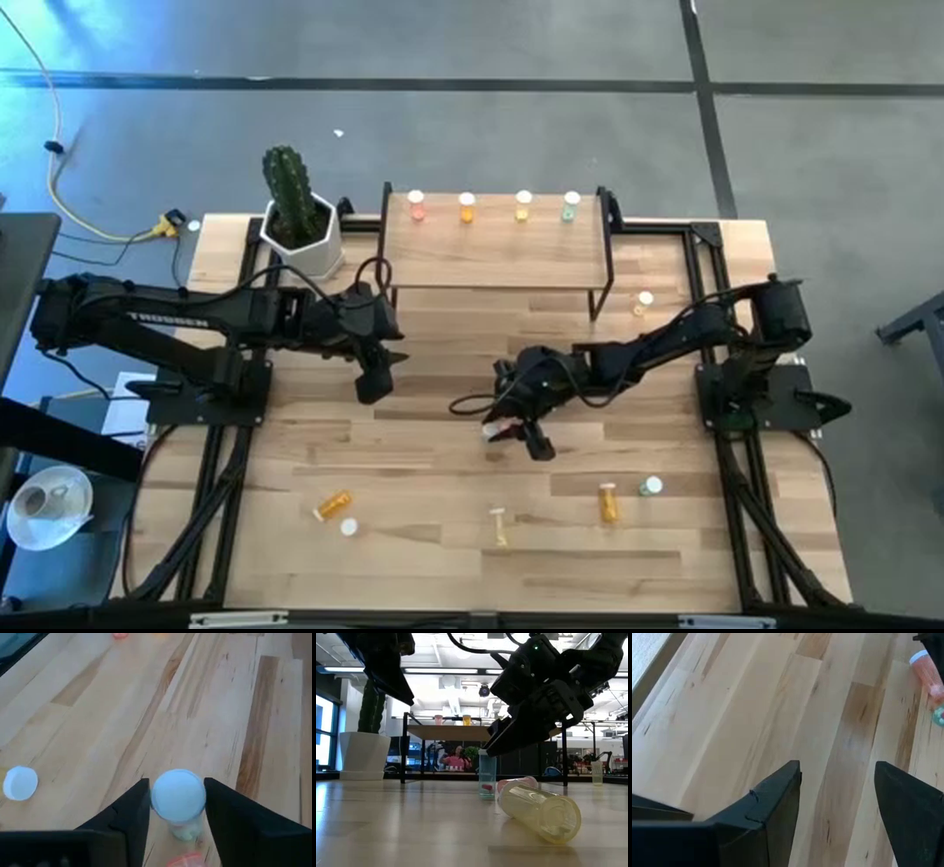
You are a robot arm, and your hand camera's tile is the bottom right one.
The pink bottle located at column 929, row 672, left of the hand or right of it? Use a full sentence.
The pink bottle located at column 929, row 672 lies to the gripper's right.
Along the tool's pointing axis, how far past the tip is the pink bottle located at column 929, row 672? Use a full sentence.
Along where the gripper points, the separation between its tips and the pink bottle located at column 929, row 672 is 0.214 m.
